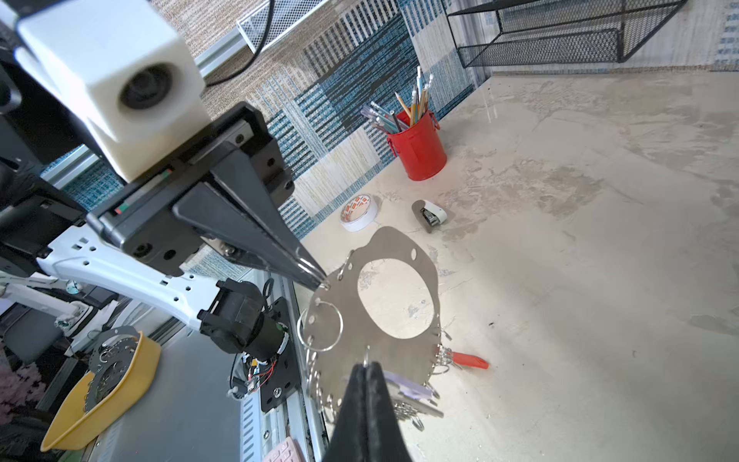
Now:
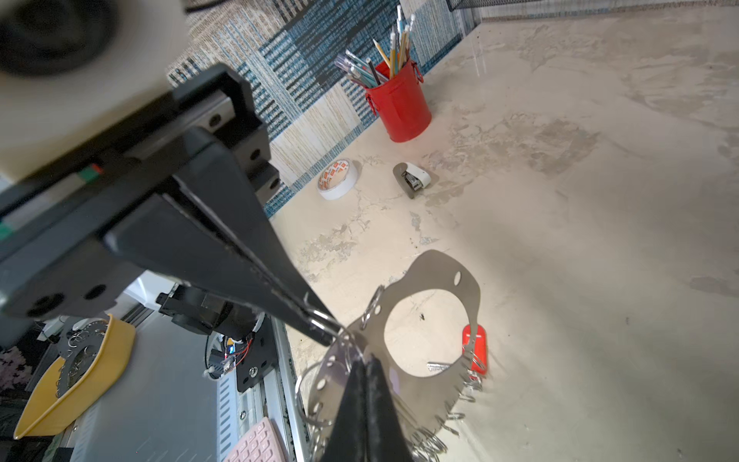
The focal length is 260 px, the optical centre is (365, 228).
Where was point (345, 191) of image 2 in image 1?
[365, 224]
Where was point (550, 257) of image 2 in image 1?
[560, 292]
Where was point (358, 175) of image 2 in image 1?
[378, 210]
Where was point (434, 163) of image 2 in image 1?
[450, 201]
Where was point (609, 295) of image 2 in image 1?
[616, 329]
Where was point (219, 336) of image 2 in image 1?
[245, 357]
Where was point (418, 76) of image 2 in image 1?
[435, 124]
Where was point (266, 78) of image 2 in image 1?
[299, 122]
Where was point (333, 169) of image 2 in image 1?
[355, 203]
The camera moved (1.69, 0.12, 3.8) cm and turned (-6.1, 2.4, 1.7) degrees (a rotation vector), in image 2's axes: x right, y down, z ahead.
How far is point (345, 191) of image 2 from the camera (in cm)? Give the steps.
Match in image 1: (365, 224)
Lens distortion: small
With the camera's turn undone = (365, 224) rotated by (6.1, -2.4, -1.7) degrees = (354, 196)
Disparity in x = 354 − 345 = 9 px, too small to triangulate
Estimated depth ≈ 52.4 cm
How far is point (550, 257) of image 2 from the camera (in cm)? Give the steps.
Match in image 1: (560, 292)
Lens distortion: small
With the camera's turn undone = (560, 292) rotated by (6.1, -2.4, -1.7) degrees = (541, 257)
Disparity in x = 541 − 550 = -9 px, too small to triangulate
Estimated depth ≈ 27.1 cm
